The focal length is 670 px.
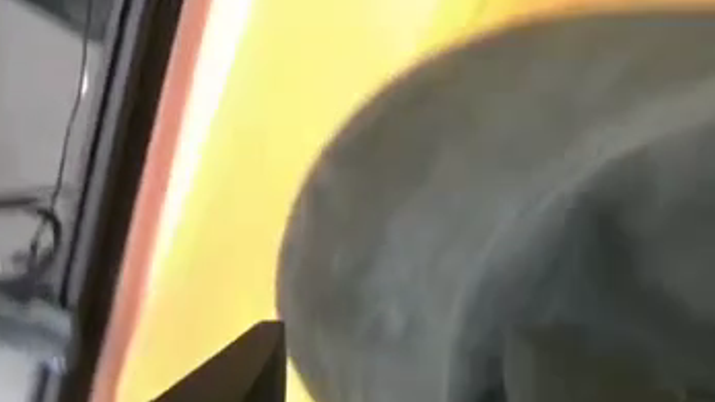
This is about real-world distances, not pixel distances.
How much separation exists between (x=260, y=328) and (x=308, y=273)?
3.49 inches

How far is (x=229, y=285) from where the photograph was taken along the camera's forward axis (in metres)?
0.258

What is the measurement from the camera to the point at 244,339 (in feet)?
0.317

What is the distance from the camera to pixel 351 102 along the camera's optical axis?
0.768ft

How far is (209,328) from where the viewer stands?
0.862 feet

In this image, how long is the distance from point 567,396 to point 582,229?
0.161ft

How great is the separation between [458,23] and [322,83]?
0.053 metres

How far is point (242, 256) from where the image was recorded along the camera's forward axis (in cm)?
25.6

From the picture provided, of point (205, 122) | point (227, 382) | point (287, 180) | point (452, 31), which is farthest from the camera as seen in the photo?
point (205, 122)

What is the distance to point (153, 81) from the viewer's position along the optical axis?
0.283 metres

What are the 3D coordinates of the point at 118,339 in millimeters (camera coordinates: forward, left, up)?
(290, 107, -61)

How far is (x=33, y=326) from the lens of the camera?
278 millimetres

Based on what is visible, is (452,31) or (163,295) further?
(163,295)

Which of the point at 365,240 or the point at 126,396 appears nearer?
the point at 365,240

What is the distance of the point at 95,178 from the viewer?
281 millimetres

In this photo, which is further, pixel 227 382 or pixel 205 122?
pixel 205 122

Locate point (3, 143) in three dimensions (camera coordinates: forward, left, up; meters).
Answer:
(1.871, 1.008, 0.164)

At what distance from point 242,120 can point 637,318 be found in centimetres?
17.5

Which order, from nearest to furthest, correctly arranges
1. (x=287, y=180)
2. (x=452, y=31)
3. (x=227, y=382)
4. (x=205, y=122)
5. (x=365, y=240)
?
(x=227, y=382)
(x=365, y=240)
(x=452, y=31)
(x=287, y=180)
(x=205, y=122)

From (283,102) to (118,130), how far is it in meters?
0.077

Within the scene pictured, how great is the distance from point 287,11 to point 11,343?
0.590 ft

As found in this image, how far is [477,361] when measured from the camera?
12.8 centimetres

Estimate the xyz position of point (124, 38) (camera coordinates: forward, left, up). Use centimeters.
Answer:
(27.4, 9.6, 6.6)
